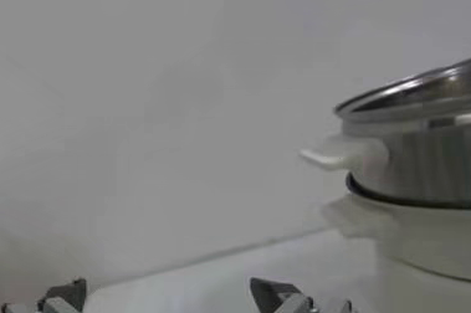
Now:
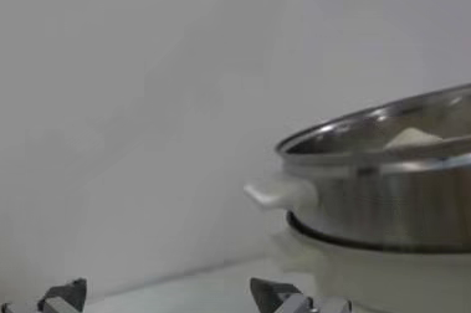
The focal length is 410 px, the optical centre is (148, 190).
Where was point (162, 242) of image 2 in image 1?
[204, 219]
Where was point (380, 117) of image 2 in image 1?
[447, 77]
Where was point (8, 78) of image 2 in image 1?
[48, 56]
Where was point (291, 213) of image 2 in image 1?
[351, 177]
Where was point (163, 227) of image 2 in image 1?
[206, 204]
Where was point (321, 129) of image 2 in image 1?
[380, 92]
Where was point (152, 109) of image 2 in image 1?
[194, 83]
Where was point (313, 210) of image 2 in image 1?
[383, 169]
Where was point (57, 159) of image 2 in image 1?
[98, 136]
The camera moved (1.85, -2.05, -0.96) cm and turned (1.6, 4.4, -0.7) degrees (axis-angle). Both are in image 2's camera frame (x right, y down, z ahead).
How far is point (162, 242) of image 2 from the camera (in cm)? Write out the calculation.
Same point in image 1: (204, 219)
Lens distortion: small
With the camera's turn undone = (204, 219) rotated by (-1.6, -4.4, 0.7) degrees = (172, 231)
Disparity in y = 231 - 242 = -11 px
Pixels from centre = 231 - 190 = 41 px
Depth = (focal length * move down - pixels from centre * move ahead) / disparity = (410 * (-2.05) - 41 * (-0.96)) / (-11) = (-840.5 - (-39.36)) / (-11) = -801.14 / (-11) = 72.8 cm
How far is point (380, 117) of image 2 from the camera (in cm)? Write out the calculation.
Same point in image 1: (447, 77)
Lens distortion: small
With the camera's turn undone = (447, 77) rotated by (-1.6, -4.4, 0.7) degrees = (401, 98)
Disparity in x = 401 - 380 = 21 px
Pixels from centre = 401 - 148 = 253 px
Depth = (focal length * move right - pixels from centre * move ahead) / disparity = (410 * 1.85 - 253 * (-0.96)) / 21 = (758.5 - (-242.88)) / 21 = 1001.38 / 21 = 47.7 cm
